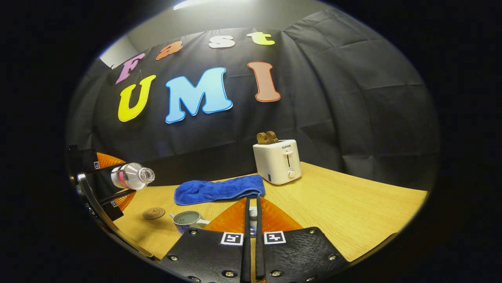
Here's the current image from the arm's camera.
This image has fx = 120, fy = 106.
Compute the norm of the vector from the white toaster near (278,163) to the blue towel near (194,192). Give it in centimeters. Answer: 33
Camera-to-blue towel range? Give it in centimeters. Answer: 40
